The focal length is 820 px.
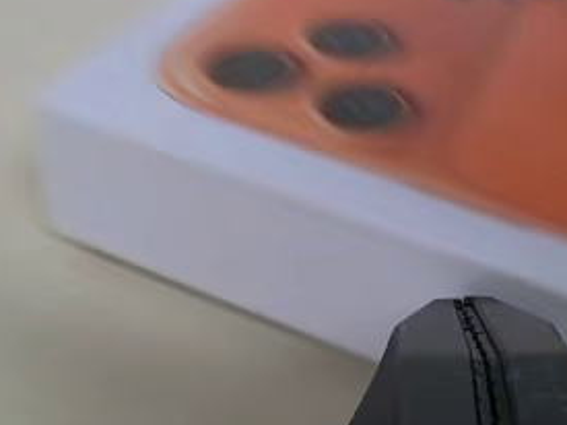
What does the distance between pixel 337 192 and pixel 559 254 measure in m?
0.030

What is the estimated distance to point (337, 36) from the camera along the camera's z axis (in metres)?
0.142

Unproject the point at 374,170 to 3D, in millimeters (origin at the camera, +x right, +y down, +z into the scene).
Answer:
(13, -6, 114)

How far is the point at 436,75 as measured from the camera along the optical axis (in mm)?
135

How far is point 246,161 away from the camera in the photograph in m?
0.114

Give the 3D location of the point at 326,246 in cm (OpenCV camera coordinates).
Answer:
(0.6, 0.5, 11.2)

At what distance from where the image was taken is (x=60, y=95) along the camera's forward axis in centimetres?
12.1

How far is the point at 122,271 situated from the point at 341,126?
0.046m

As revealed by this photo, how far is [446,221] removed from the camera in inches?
4.17

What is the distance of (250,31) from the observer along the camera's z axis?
141 millimetres

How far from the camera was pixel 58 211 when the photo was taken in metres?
0.139

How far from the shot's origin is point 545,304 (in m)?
0.098

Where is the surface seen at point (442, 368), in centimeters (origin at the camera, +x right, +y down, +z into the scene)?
(1.5, 1.4, 7.3)

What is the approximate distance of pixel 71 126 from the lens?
0.392 feet

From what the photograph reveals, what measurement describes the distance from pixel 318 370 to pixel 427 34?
0.064 metres
